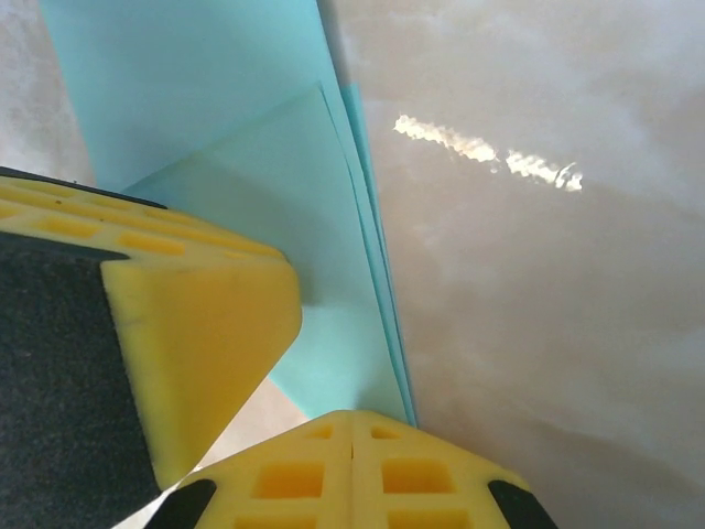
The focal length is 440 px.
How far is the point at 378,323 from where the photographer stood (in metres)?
0.085

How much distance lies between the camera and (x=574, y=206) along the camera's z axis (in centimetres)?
6.3

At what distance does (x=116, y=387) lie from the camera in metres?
0.052

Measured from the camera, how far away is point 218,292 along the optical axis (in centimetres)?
6.6

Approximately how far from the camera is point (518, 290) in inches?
2.75

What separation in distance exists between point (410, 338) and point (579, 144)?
0.141 ft

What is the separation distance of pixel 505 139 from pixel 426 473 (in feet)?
0.180

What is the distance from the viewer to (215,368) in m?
0.066

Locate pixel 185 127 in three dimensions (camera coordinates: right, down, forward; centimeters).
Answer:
(-4.2, -3.5, 10.7)

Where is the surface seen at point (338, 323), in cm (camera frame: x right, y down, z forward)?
(-0.3, 1.1, 9.1)

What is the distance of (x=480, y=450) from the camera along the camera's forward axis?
7.8 cm

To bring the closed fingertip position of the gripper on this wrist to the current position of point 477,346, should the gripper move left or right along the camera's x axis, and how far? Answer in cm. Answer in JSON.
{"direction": "right", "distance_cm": 2.1}

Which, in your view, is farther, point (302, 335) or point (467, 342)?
point (302, 335)

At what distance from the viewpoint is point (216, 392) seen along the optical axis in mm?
67

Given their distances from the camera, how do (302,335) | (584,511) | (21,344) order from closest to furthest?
(21,344), (584,511), (302,335)

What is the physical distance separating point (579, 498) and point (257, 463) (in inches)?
2.07

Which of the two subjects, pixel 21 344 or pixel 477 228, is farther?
pixel 477 228

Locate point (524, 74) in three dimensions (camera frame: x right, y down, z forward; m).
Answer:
(0.026, -0.029, 0.064)

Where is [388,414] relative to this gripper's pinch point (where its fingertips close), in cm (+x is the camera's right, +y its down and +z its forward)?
(0.6, -0.6, -0.6)

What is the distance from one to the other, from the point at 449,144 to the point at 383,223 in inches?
0.72

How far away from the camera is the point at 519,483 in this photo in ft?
0.205

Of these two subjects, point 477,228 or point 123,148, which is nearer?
point 477,228

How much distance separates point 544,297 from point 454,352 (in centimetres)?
1.9

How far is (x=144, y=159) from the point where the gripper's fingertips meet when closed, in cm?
9.1

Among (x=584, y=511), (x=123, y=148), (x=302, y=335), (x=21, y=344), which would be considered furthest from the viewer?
(x=123, y=148)

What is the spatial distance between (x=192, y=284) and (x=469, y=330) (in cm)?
4.6

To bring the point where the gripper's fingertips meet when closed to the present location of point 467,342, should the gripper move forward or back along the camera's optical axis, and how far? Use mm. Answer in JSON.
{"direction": "back", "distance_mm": 17}
